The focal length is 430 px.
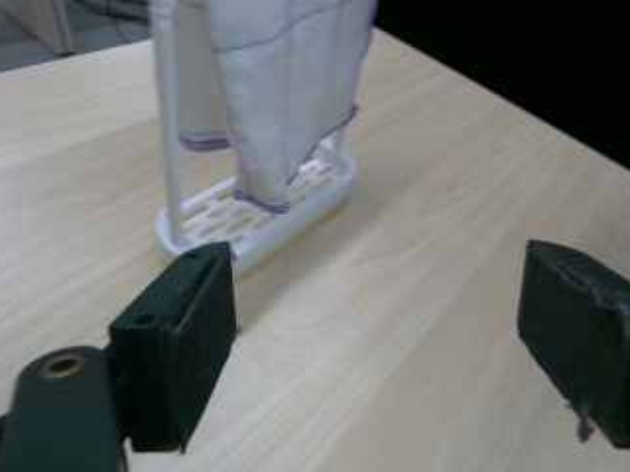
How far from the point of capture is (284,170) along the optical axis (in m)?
0.227

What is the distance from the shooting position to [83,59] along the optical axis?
0.419m

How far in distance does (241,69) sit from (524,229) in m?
0.294

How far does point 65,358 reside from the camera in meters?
0.065

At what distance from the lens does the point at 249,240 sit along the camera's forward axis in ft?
0.900

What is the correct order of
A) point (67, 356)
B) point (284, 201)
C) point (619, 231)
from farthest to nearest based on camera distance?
point (619, 231) → point (284, 201) → point (67, 356)

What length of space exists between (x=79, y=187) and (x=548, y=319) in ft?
1.040

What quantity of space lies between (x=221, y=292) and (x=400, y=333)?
0.213 m

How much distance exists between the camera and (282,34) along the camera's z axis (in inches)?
7.31

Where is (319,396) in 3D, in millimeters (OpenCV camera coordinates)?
(3, 90, 241)

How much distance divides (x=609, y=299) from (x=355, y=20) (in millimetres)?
215

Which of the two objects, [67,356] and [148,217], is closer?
[67,356]

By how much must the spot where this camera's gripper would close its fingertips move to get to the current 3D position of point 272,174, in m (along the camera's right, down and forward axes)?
(-0.039, -0.039, 0.107)

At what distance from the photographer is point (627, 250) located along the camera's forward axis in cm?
37.2

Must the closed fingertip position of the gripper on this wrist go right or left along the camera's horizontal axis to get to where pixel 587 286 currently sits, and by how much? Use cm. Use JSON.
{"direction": "right", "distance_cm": 3.2}

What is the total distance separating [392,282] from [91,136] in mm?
263

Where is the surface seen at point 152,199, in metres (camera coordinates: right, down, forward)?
(-0.117, -0.026, 0.317)

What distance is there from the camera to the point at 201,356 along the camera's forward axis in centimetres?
7.7

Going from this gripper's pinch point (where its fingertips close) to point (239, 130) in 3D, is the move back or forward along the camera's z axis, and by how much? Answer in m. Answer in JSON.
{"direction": "forward", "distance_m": 0.083}

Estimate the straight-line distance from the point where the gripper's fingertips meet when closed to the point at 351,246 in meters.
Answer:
0.207

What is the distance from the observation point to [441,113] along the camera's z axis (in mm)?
474

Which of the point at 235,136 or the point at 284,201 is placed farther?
the point at 284,201

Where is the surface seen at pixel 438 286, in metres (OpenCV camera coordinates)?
(0.090, 0.037, 0.308)

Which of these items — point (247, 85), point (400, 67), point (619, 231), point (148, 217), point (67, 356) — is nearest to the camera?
point (67, 356)

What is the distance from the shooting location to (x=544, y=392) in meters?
0.265

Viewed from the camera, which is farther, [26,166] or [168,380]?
[26,166]

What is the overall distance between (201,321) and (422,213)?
304 mm
